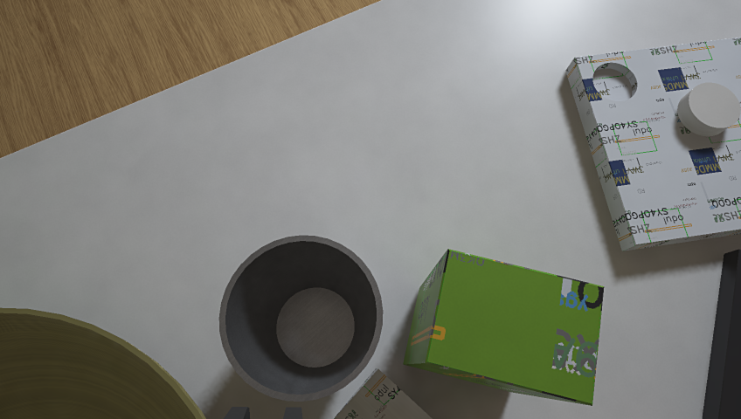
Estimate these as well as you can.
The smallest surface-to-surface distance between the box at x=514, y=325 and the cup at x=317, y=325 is 1.9 cm.
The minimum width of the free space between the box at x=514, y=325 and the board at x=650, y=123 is 8.2 cm.
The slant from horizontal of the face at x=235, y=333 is 81 deg.
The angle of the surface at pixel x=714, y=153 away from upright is 90 deg.
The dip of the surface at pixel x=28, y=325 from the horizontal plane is 65 deg.
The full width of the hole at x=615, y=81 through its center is 3.2 cm.
